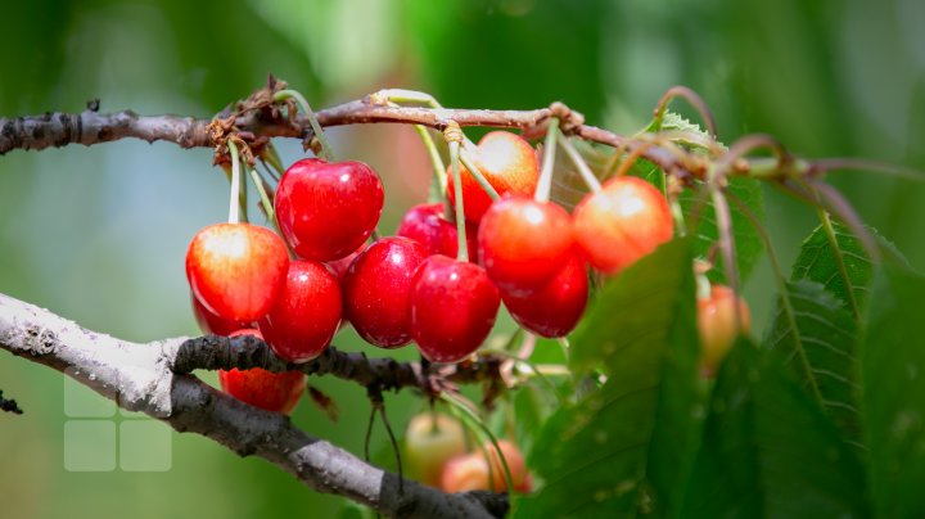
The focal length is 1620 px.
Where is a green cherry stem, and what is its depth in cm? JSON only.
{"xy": [459, 201], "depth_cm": 31.5}
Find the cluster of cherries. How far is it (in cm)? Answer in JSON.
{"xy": [414, 262], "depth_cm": 33.1}
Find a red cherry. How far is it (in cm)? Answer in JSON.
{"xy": [383, 290], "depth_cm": 32.8}
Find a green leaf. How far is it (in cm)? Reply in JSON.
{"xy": [820, 350], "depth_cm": 29.9}
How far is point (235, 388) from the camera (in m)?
0.368
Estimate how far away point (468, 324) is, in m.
0.307
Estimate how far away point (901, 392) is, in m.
0.264
